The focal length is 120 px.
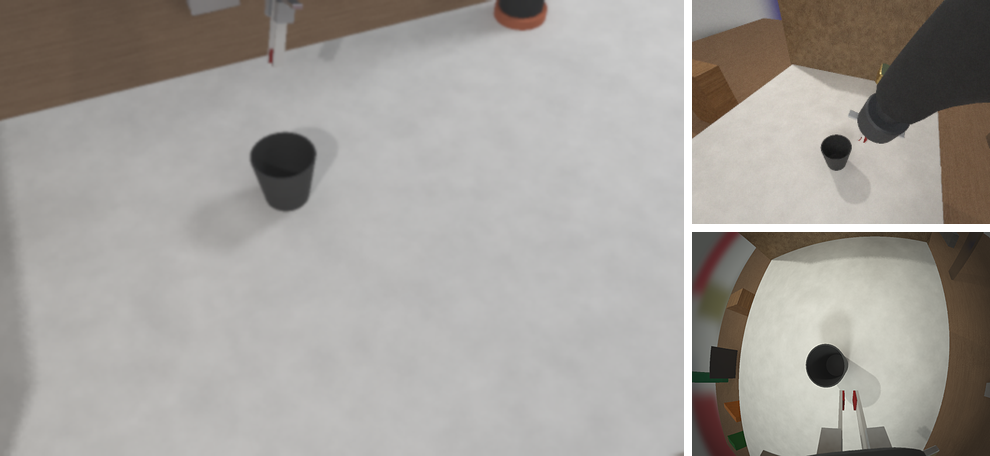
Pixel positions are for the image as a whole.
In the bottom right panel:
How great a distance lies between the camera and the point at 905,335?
0.905ft

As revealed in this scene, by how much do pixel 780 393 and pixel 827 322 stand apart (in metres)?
0.290

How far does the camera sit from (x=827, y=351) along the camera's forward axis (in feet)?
0.947

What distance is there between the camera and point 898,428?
24.0 cm

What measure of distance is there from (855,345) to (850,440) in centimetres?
27.7

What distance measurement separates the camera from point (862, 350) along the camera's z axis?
0.990 feet

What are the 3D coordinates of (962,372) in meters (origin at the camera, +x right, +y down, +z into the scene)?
(1.360, 0.316, 0.828)

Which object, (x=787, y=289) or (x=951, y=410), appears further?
(x=951, y=410)

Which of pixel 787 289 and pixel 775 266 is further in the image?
pixel 775 266

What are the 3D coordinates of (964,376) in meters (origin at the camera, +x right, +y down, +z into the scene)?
(1.402, 0.362, 0.809)

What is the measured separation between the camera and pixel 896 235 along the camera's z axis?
0.311 meters

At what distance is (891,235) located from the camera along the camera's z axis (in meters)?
0.322

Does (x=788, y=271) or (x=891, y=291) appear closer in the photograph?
(x=891, y=291)

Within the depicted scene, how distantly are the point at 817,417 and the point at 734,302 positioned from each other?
1647 millimetres

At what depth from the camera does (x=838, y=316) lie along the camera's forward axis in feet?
1.098

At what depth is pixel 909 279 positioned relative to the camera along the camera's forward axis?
0.290m

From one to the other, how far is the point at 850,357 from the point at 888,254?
379 millimetres

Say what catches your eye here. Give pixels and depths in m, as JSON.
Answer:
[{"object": "cup", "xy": [826, 365], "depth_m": 0.319}]
